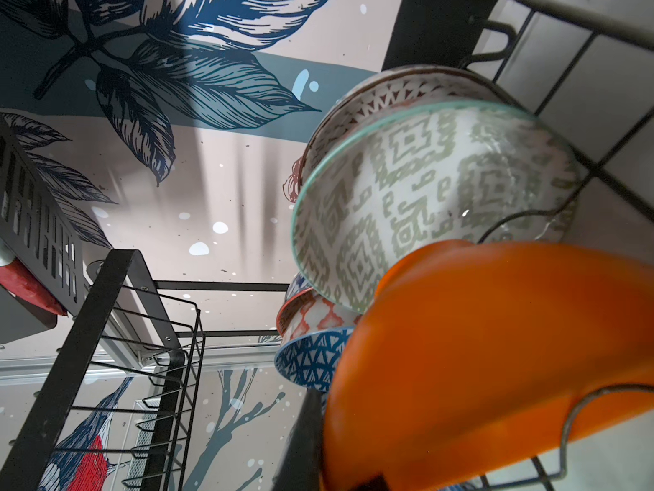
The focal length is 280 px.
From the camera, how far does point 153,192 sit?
375 mm

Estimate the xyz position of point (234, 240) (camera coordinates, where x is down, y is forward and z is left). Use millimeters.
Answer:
(-8, 453, 148)

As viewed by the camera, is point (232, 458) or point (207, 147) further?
point (232, 458)

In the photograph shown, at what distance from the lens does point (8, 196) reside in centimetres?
22.4

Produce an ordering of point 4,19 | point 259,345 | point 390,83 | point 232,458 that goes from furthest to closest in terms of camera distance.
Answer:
point 259,345 > point 232,458 > point 4,19 > point 390,83

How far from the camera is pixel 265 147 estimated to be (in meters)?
0.34

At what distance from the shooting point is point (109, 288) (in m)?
0.20

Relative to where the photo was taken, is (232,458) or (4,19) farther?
(232,458)

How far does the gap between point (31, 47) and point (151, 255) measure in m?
0.28

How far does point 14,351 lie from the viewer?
593mm

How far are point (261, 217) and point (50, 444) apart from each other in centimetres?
31.3

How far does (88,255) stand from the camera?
0.44 meters

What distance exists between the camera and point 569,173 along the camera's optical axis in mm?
105

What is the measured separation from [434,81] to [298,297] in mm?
153

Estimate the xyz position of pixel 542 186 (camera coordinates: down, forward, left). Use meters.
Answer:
(-0.023, 0.115, -0.089)

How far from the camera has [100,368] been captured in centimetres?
64.0

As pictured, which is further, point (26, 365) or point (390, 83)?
point (26, 365)

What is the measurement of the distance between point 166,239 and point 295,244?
1.259ft

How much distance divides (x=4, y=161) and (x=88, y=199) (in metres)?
0.15

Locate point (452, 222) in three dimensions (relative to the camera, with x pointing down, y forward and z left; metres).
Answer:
(-0.013, 0.164, -0.073)

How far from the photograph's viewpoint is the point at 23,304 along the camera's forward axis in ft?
0.81

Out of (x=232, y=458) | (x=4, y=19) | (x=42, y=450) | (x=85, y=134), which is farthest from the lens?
(x=232, y=458)

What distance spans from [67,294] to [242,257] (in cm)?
23.5
